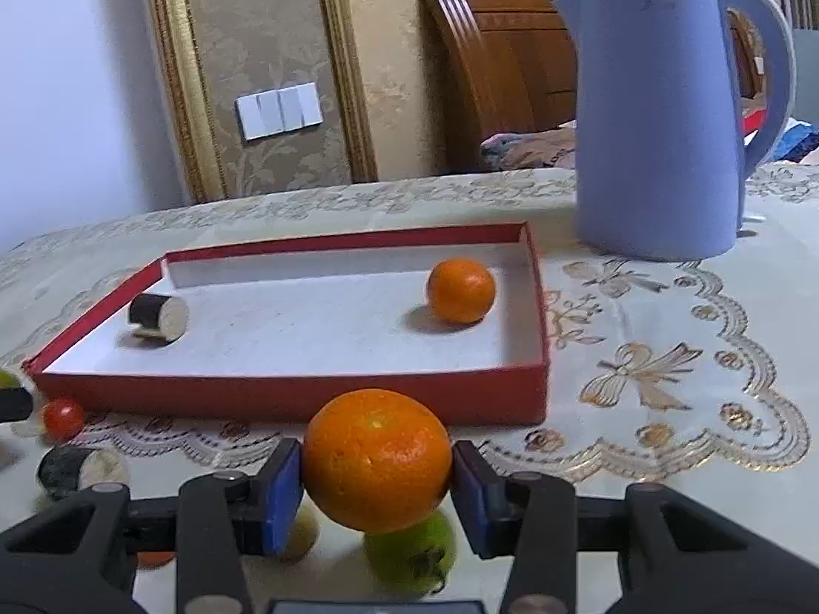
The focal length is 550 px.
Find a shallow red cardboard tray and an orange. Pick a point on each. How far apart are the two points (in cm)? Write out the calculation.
Shallow red cardboard tray: pixel (294, 323), depth ≈ 38.7 cm
Orange: pixel (376, 457), depth ≈ 12.4 cm
Gap across the image ≈ 6.3 cm
Depth gap = 38.7 - 12.4 = 26.3 cm
Distance = √(gap across the image² + depth gap²) = √(6.3² + 26.3²) = 27.0 cm
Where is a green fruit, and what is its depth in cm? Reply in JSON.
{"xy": [410, 560], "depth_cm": 17.3}
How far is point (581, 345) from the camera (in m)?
0.309
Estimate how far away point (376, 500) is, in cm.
12.2
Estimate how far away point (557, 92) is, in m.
1.348
